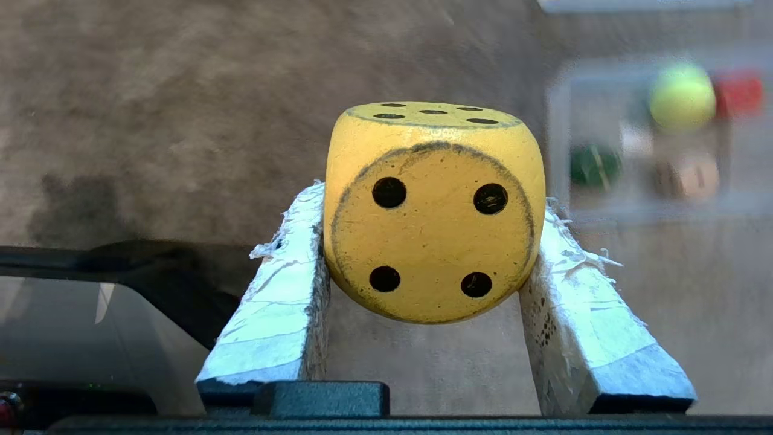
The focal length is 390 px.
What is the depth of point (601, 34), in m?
0.50
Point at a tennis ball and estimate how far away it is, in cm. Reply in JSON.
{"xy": [683, 98], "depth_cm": 46.3}
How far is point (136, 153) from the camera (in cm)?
54.5
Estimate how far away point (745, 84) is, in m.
0.46
